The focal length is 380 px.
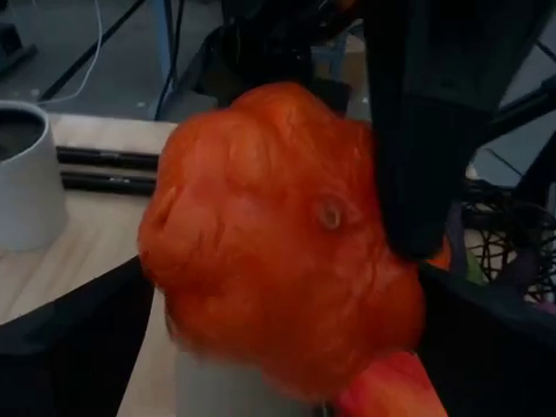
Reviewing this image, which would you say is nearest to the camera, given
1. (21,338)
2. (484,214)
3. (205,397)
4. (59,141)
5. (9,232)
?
(21,338)

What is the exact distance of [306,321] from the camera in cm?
8.3

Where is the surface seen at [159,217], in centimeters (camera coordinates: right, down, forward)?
(-2.6, 0.2, 8.2)

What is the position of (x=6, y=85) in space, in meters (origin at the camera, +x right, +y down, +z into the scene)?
(-1.751, -0.798, 2.265)

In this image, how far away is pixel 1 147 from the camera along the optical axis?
373mm

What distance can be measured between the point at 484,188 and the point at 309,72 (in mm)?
445

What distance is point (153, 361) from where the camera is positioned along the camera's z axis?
0.353 metres

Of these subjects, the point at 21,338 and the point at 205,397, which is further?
the point at 205,397

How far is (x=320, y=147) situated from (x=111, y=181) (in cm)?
48.2

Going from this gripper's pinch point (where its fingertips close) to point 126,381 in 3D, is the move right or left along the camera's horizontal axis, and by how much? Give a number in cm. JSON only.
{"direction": "left", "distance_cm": 3.6}

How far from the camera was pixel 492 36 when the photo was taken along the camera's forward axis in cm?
8.7

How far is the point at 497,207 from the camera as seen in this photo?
0.505 meters

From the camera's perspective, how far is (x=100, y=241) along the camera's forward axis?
17.69 inches

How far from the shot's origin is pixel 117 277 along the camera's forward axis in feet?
0.277

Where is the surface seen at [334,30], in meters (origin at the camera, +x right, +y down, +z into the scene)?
(0.021, -0.067, 0.144)

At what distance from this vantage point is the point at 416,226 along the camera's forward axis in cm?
9.1

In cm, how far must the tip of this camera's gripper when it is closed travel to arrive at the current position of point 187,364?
29.1

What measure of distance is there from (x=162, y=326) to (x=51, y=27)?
352.2 cm

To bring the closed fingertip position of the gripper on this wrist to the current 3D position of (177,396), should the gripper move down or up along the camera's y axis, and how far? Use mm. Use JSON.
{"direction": "down", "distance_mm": 152}

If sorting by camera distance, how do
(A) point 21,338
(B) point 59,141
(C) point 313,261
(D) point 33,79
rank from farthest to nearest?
(D) point 33,79
(B) point 59,141
(C) point 313,261
(A) point 21,338

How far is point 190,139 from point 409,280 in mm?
62

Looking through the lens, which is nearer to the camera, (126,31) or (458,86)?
(458,86)

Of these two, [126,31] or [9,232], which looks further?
[126,31]

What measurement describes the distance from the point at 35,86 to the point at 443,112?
282.5 cm

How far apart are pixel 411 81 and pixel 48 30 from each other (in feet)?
12.133

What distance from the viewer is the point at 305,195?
0.086 metres

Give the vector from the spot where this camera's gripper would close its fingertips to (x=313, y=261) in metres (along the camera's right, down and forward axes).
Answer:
(0.007, -0.009, -0.027)
